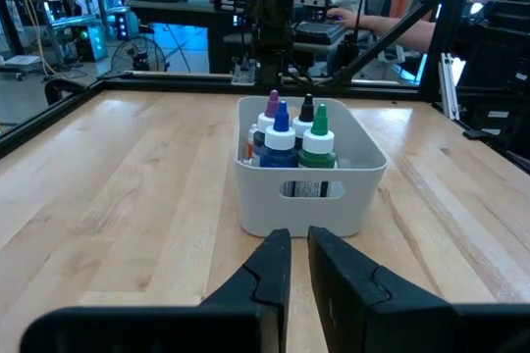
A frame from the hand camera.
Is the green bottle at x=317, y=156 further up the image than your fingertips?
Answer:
yes
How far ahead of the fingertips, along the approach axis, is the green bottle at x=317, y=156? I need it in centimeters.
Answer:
about 17.2 centimeters
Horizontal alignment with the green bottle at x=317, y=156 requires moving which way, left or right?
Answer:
right
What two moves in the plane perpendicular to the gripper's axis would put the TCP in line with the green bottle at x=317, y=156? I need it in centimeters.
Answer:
right: 3.4 centimeters / down: 2.0 centimeters
